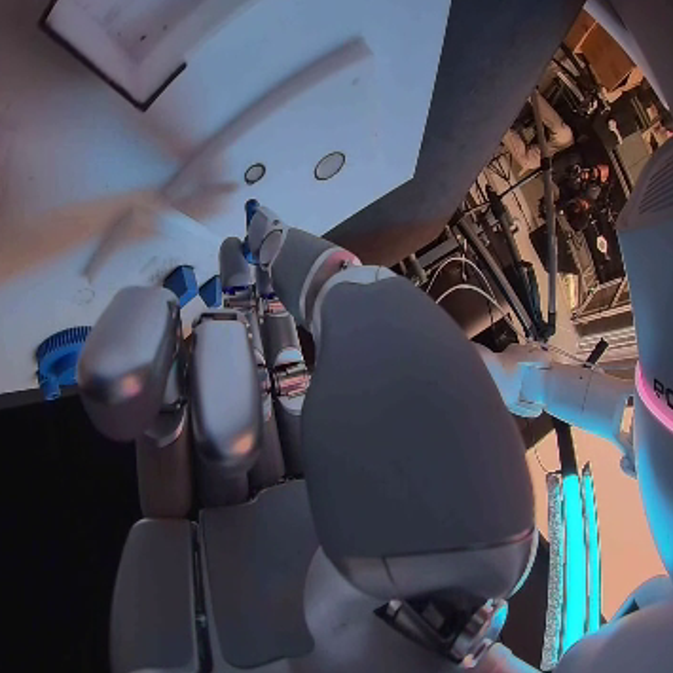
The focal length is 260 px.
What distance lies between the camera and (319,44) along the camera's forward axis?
7.6 cm

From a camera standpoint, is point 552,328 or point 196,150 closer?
point 196,150

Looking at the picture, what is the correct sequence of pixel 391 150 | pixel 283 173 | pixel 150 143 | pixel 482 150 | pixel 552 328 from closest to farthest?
pixel 150 143 → pixel 283 173 → pixel 391 150 → pixel 482 150 → pixel 552 328

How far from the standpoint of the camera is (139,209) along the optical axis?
0.315 feet

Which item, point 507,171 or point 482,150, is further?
point 507,171

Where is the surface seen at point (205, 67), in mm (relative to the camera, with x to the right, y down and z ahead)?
(-46, -76, 63)

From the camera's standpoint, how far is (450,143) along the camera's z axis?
21.1 centimetres

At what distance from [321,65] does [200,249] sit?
11.6 cm

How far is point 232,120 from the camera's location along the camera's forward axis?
0.09m

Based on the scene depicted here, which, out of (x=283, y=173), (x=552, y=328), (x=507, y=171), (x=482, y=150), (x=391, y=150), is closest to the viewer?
(x=283, y=173)

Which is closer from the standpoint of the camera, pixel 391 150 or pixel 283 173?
pixel 283 173

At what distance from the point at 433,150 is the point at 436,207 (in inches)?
7.43

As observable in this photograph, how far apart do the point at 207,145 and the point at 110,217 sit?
56 mm

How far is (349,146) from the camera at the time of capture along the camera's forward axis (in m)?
0.14

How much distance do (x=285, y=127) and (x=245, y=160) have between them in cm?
2.3

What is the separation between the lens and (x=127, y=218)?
95mm

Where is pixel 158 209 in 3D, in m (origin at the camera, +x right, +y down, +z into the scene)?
(-0.091, -0.051, 0.104)

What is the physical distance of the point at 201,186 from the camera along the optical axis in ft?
0.35

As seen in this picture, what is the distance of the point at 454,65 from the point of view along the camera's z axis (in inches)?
4.64

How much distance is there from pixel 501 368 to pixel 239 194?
0.48 metres

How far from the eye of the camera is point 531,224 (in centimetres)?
242.6

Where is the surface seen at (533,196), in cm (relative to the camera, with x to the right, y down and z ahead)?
(241.5, -134.6, 237.2)

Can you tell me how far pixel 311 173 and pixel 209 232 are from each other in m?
0.07
